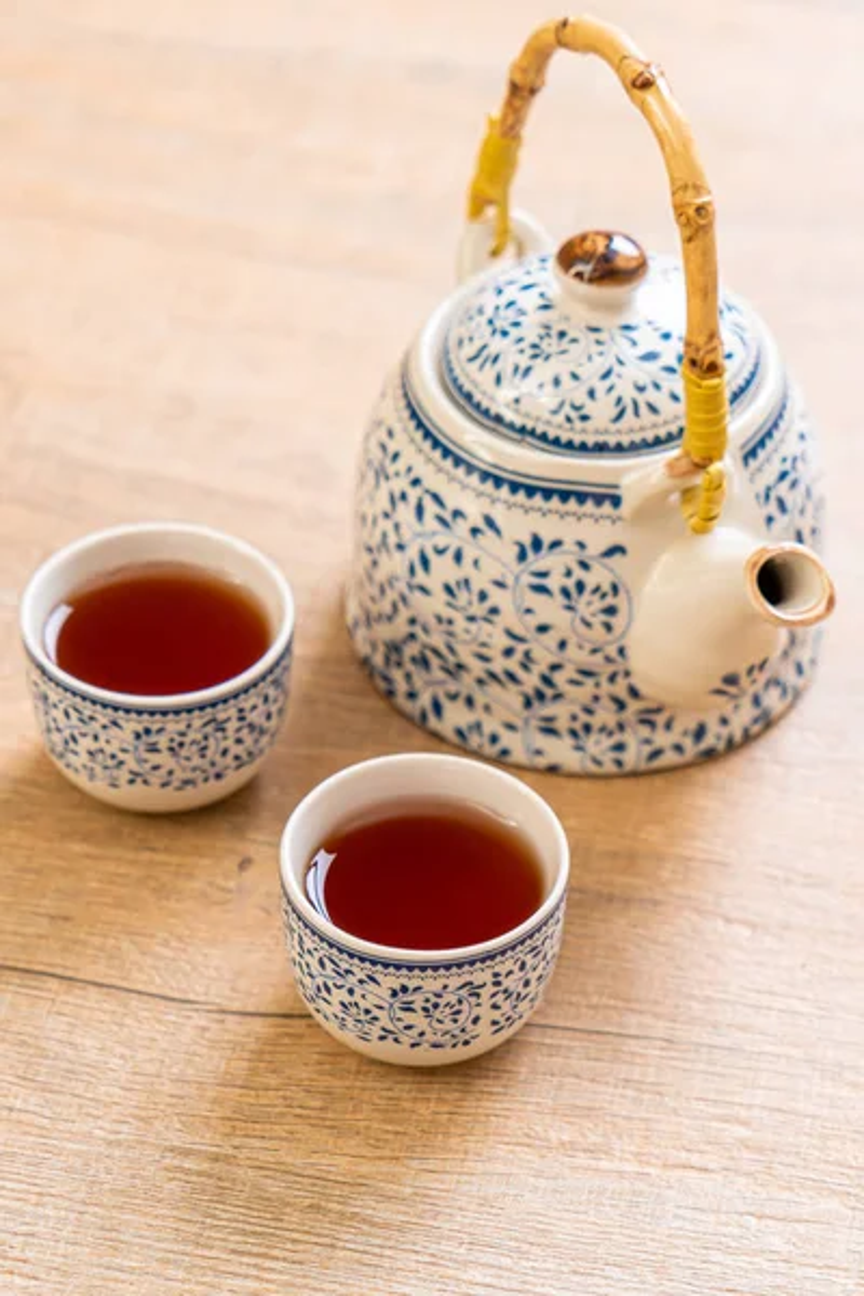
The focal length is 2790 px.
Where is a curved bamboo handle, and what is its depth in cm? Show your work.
Pixel: (685, 217)
Edges: (551, 22), (716, 519)
Span in the image = sqrt((716 - 551)^2 + (519 - 22)^2) = 524 px
Physical span ≈ 14.1 cm
Distance from the camera = focal length * physical span / span in the image = 2790 * 14.1 / 524 = 75.1 cm
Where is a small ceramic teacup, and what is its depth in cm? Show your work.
Pixel: (422, 979)
Edges: (422, 754), (422, 1065)
Span in the image = 1065 - 754 = 311 px
Physical span ≈ 8.1 cm
Distance from the camera = focal length * physical span / span in the image = 2790 * 8.1 / 311 = 72.7 cm
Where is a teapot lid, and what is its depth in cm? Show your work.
Pixel: (588, 351)
Edges: (441, 351), (761, 351)
Span in the image = 761 - 441 = 320 px
Physical span ≈ 9.2 cm
Distance from the camera = focal length * physical span / span in the image = 2790 * 9.2 / 320 = 80.2 cm
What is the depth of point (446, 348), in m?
0.824
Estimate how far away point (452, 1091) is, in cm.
74.8
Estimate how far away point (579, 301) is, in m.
0.801
